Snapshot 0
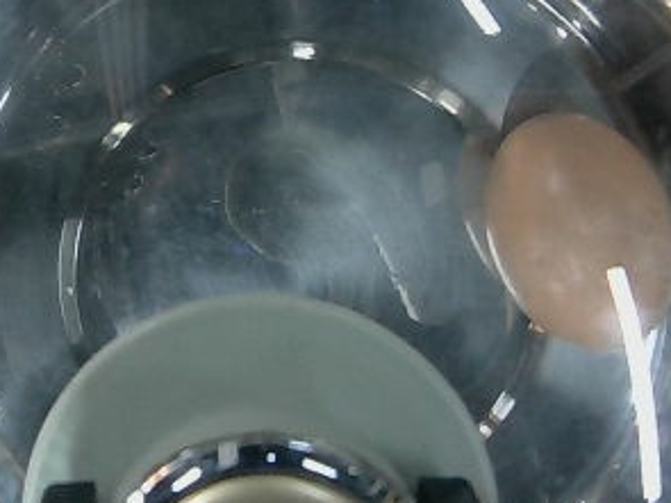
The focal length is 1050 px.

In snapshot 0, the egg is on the right.
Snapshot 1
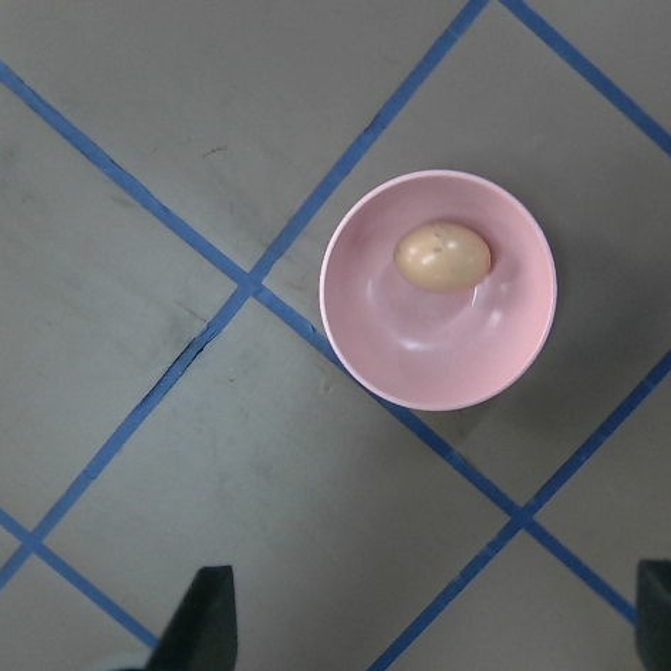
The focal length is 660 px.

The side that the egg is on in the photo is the right.
